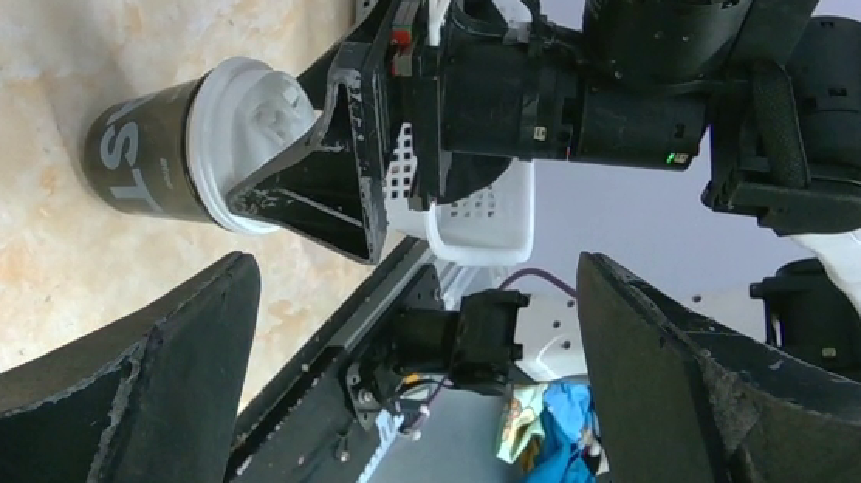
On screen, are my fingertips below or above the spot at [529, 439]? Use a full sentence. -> In the image, the fingertips are above the spot at [529, 439].
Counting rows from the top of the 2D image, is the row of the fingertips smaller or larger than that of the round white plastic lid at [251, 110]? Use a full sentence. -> The row number is larger for the fingertips.
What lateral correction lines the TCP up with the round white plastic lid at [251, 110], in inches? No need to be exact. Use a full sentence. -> Taken left-right from the claw, the round white plastic lid at [251, 110] is located 3 inches left.
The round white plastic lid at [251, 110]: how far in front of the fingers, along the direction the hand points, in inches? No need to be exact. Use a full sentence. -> The axial distance from the jaws to the round white plastic lid at [251, 110] is 6 inches.
